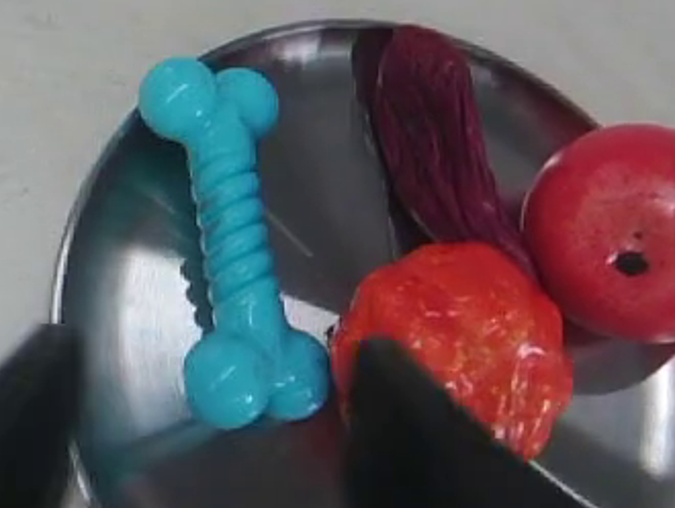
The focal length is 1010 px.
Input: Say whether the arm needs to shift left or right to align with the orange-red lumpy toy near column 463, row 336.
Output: Right.
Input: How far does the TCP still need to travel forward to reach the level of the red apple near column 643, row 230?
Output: 9 inches.
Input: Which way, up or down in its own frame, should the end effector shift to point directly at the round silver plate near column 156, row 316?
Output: Down.
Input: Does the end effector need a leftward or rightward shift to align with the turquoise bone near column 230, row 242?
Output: Right.
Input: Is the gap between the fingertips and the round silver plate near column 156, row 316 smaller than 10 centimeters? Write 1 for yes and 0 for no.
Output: 0
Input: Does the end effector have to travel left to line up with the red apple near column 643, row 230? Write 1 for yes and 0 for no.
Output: 0
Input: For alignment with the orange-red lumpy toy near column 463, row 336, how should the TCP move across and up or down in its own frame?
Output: 3 inches right, 4 inches down.
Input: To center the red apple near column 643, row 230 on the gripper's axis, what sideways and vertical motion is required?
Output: 6 inches right, 3 inches down.
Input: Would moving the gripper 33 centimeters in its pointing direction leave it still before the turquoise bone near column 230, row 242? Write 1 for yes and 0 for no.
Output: 0
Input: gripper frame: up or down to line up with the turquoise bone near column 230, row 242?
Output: Down.
